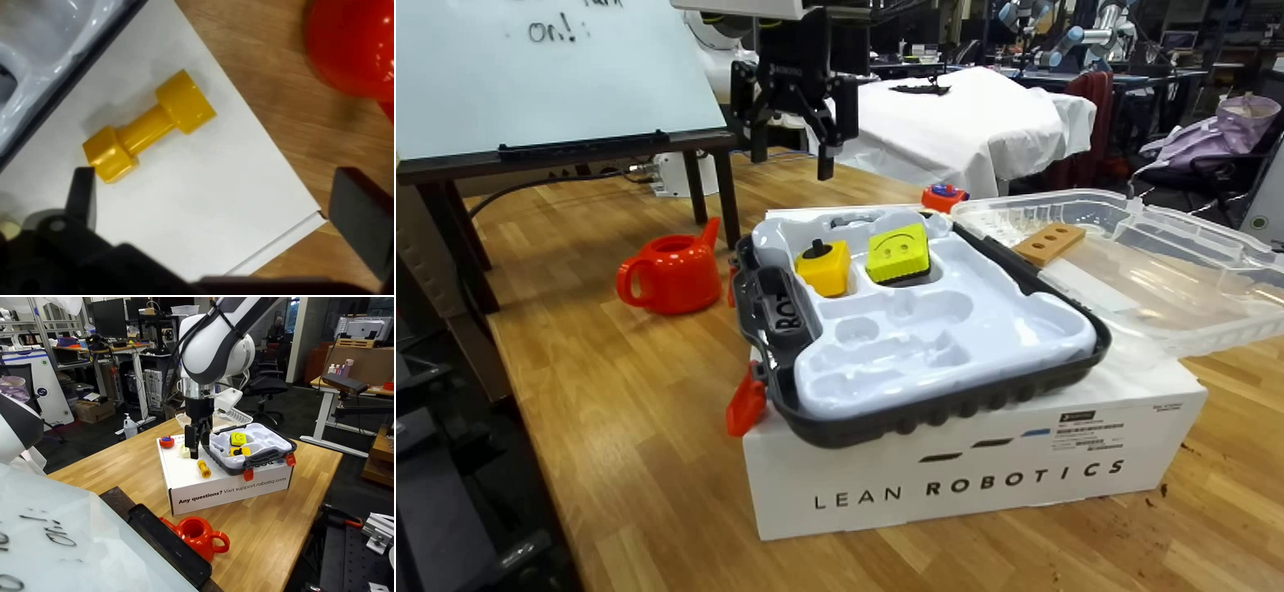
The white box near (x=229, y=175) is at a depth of 259 mm.
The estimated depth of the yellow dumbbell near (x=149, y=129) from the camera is 219 mm.
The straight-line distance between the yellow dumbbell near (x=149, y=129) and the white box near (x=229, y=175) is 64 mm.
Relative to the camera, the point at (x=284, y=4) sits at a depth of 342 mm.
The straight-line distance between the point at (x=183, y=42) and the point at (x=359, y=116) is 220 mm.
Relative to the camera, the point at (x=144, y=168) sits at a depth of 247 mm.
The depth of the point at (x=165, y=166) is 249 mm.
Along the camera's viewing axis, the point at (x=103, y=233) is 255 mm out.
